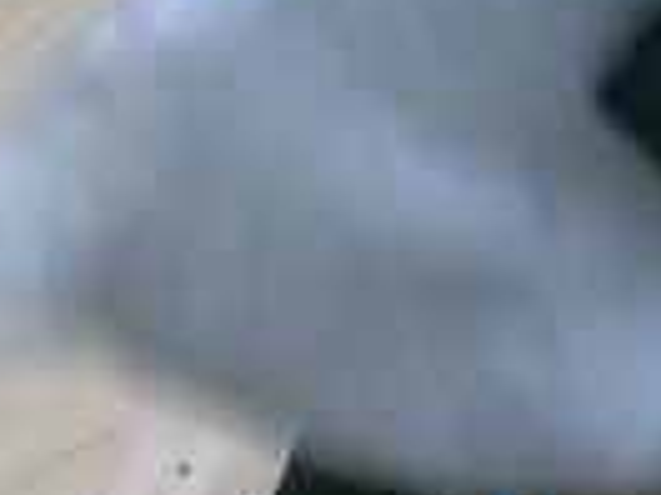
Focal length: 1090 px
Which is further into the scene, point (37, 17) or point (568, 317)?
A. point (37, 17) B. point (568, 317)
A. point (37, 17)

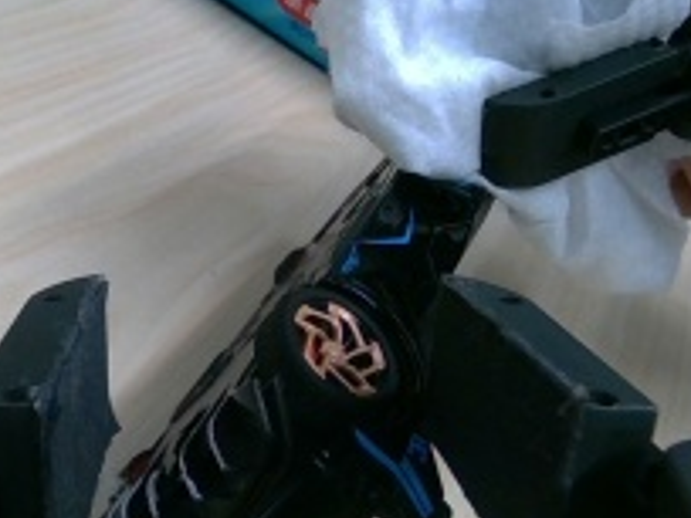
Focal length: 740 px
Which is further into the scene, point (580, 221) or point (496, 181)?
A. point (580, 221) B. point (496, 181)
A. point (580, 221)

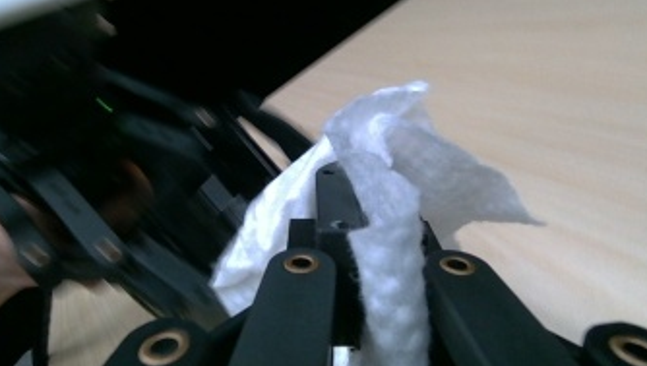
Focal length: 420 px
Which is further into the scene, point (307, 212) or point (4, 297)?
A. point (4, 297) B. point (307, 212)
A. point (4, 297)

